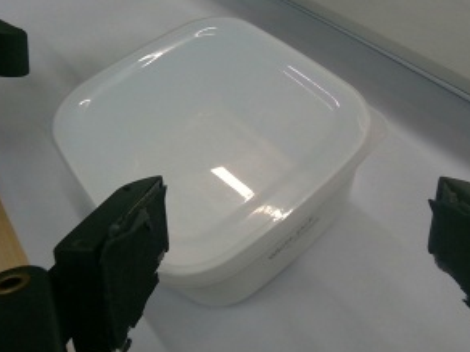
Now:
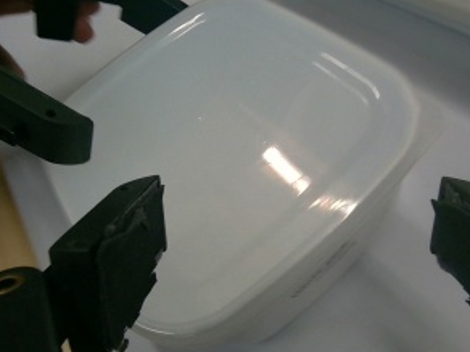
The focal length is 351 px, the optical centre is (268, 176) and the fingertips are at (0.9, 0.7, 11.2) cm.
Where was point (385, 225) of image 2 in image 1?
[340, 211]
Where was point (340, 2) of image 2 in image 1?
[307, 28]
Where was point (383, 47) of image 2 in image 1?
[341, 68]
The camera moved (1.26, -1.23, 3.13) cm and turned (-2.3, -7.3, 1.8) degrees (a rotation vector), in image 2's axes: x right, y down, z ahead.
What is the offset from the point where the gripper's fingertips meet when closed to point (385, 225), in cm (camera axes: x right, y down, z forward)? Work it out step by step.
Match in image 1: (340, 211)
Lens distortion: small
Without the rotation = (340, 211) rotated by (2.3, 7.3, -1.8) degrees = (389, 195)
Shift in y = 195 - 225 = -30 px
Pixels from centre = 195 - 176 = 19 px
Depth = (focal length * move down - pixels from centre * move ahead) / shift = (351 * (-1.23) - 19 * 3.13) / (-30) = (-431.73 - 59.47) / (-30) = -491.2 / (-30) = 16.4 cm
Right of the camera = (x - centre x) * depth / focal length = (385 - 268) * 16.4 / 351 = 5.5 cm
Down from the camera = (y - centre y) * depth / focal length = (225 - 176) * 16.4 / 351 = 2.3 cm
From the fingertips = (right, down, depth) - fingertips = (5.5, 2.3, 16.4) - (0.9, 0.7, 11.2) = (4.6, 1.6, 5.2) cm
Would closing now pinch that exact spot? no
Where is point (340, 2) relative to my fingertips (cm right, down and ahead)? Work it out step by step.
Match in image 1: (307, 28)
Lens distortion: small
Without the rotation = (307, 28) rotated by (2.3, 7.3, -1.8) degrees = (349, 6)
Shift in x = 349 - 340 = 9 px, too small to triangulate
Estimated depth ~ 23.7 cm
Right of the camera ~ 4.9 cm
Down from the camera ~ -11.9 cm
From the fingertips = (right, down, depth) - fingertips = (4.9, -11.9, 23.7) - (0.9, 0.7, 11.2) = (4.0, -12.6, 12.5) cm
Would closing now pinch that exact spot? no
